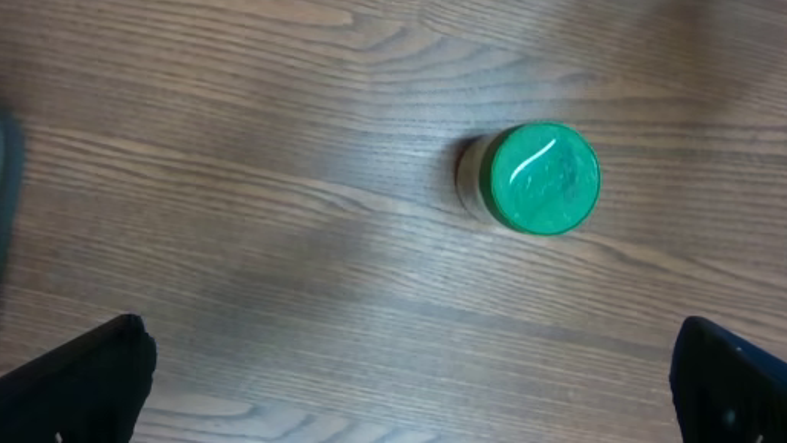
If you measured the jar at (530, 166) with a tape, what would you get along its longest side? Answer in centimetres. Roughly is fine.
9

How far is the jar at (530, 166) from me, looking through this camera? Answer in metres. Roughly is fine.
0.28

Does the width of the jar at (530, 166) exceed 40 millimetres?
Yes.

